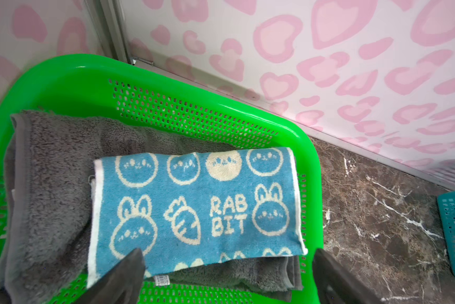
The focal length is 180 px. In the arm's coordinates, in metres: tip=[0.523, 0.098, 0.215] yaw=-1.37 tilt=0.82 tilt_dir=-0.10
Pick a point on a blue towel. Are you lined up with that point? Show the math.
Blue towel: at (200, 208)
Going straight down, the gripper lands at: (189, 235)
Offset right in the image ~ 0.014 m
Offset up in the image ~ 0.032 m
Image right, in the arm's axes = (cos(yaw), sin(yaw)) = (cos(-1.37), sin(-1.37)) = (0.199, -0.980)
Image up, in the arm's axes = (-sin(yaw), cos(yaw)) = (0.980, 0.199)
Move = offset right * image right + offset up * image up = 0.014 * (0.199, -0.980) + 0.032 * (0.980, 0.199) = (0.034, -0.007) m
Target = tip + move = (0.523, 0.098) + (0.034, -0.007) = (0.557, 0.091) m
Distance to move = sqrt(0.034**2 + (-0.007)**2) = 0.035 m
Lined up (within 0.02 m)? 0.035 >= 0.02, so no
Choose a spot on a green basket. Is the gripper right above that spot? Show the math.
Green basket: at (83, 86)
Going straight down, the gripper lands at: (189, 235)
Offset right in the image ~ -0.138 m
Offset up in the image ~ 0.163 m
Image right, in the arm's axes = (cos(yaw), sin(yaw)) = (cos(-1.37), sin(-1.37)) = (0.199, -0.980)
Image up, in the arm's axes = (-sin(yaw), cos(yaw)) = (0.980, 0.199)
Move = offset right * image right + offset up * image up = -0.138 * (0.199, -0.980) + 0.163 * (0.980, 0.199) = (0.132, 0.168) m
Target = tip + move = (0.523, 0.098) + (0.132, 0.168) = (0.655, 0.266) m
Distance to move = sqrt(0.132**2 + 0.168**2) = 0.214 m
Lined up (within 0.02 m)? 0.214 >= 0.02, so no
